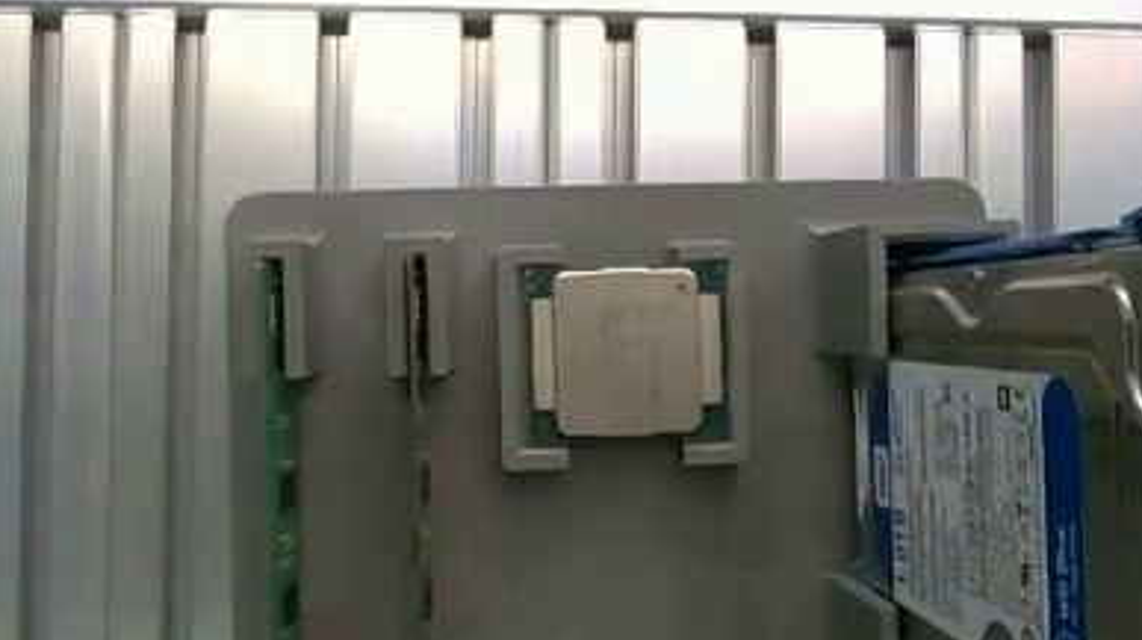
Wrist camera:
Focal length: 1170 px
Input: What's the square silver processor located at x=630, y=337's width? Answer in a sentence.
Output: The width across the square silver processor located at x=630, y=337 works out to 38 mm.
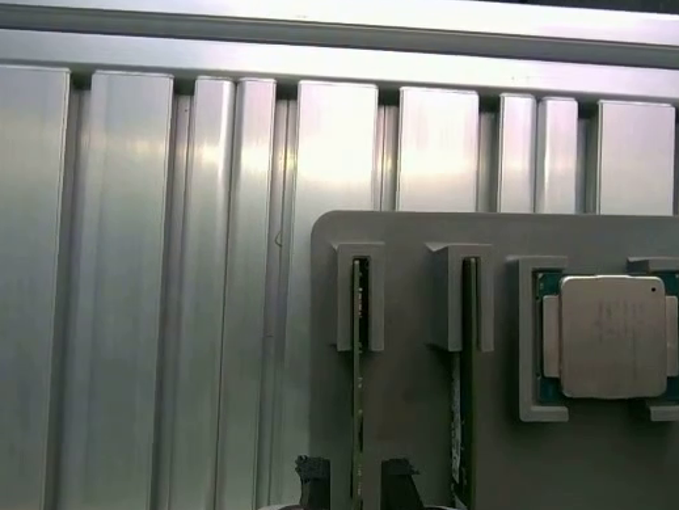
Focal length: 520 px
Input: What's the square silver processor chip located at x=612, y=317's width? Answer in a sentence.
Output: The width across the square silver processor chip located at x=612, y=317 works out to 38 mm.
